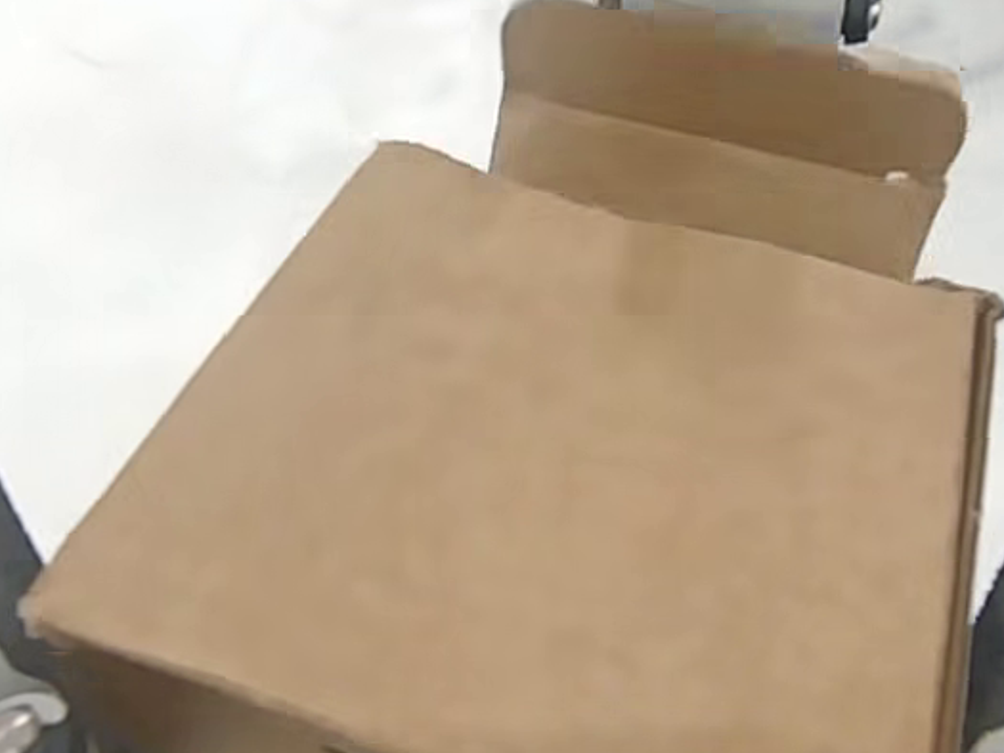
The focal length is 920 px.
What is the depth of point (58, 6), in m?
0.283
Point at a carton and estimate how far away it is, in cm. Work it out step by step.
Pixel: (597, 490)
Edge pixels: (227, 336), (965, 607)
Size in the image = √((965 - 227)² + (607 - 336)²) = 786 px
Physical size ≈ 8.5 cm
Depth = focal length · physical size / size in the image = 920 · 8.5 / 786 = 9.9 cm
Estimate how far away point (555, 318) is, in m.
0.108
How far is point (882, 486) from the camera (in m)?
0.097
